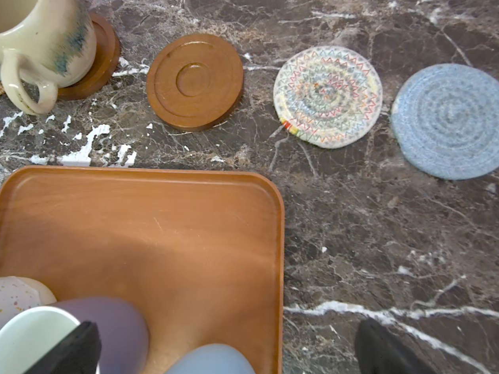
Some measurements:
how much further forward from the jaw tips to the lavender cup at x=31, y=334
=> 6.4 cm
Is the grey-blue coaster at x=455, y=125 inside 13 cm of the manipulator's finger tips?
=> no
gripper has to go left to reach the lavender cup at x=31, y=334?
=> yes
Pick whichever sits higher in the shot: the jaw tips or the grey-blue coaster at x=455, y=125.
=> the grey-blue coaster at x=455, y=125
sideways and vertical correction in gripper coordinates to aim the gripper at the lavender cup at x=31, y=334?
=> left by 13.7 cm, down by 8.9 cm
